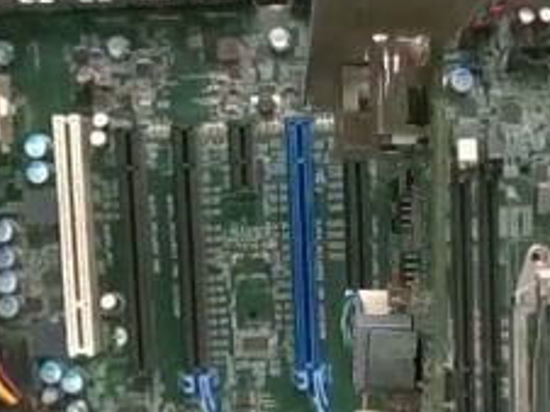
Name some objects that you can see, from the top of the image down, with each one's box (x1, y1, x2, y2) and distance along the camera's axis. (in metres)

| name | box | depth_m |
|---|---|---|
| white expansion slot | [51, 115, 100, 358] | 0.334 |
| blue expansion slot | [285, 117, 324, 392] | 0.343 |
| black memory slot | [173, 129, 207, 371] | 0.348 |
| black memory slot | [114, 129, 156, 373] | 0.346 |
| black memory slot | [343, 161, 375, 290] | 0.347 |

